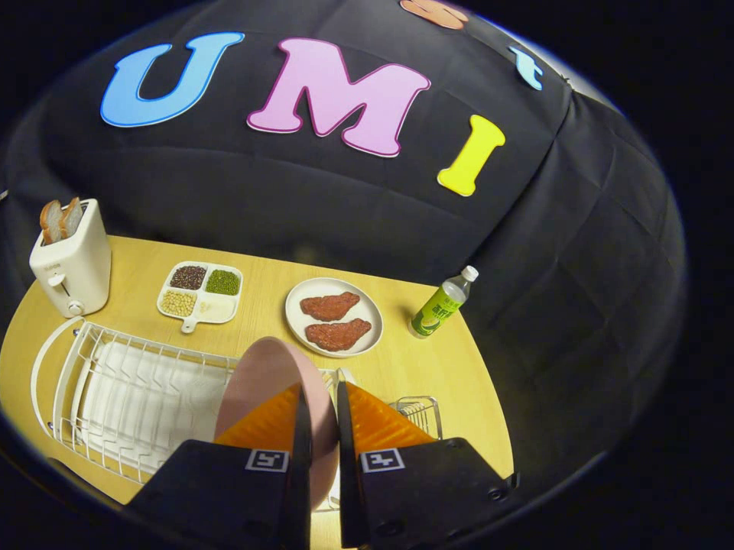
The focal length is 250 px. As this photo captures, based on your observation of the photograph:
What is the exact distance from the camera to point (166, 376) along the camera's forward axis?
242mm

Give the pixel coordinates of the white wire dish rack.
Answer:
(85, 382)

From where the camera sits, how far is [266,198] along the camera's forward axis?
0.496 metres

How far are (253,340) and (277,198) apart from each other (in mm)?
350

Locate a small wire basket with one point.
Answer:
[420, 412]

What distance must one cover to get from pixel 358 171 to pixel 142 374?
2.003ft

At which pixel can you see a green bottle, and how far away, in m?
[440, 306], 0.479 m

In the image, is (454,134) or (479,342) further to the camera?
(479,342)

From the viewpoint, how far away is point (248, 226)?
0.529 m

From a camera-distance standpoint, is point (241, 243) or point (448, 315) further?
point (241, 243)

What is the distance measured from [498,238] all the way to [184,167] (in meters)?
1.026

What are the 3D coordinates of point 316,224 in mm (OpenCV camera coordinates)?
(-121, -142, 593)

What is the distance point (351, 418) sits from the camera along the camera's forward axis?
96 mm

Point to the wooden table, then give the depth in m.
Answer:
(444,367), 0.495 m

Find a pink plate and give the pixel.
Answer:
(268,375)

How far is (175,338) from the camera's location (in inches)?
11.85

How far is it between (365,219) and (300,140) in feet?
0.926

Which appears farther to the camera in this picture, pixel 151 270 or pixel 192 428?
pixel 151 270

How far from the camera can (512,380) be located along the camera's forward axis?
0.824 metres

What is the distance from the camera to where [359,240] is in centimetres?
67.5

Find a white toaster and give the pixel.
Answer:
(73, 267)

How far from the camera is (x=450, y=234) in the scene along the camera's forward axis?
791mm

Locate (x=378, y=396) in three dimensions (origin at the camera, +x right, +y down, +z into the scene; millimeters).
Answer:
(26, 234, 379)
